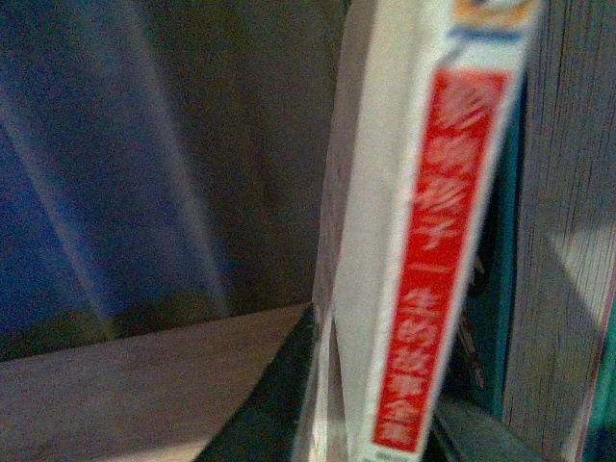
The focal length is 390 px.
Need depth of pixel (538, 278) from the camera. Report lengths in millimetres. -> 99
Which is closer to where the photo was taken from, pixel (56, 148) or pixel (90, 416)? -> pixel (90, 416)
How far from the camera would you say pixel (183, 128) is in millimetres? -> 376
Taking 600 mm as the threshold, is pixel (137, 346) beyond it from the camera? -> no
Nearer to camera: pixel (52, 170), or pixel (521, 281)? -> pixel (521, 281)
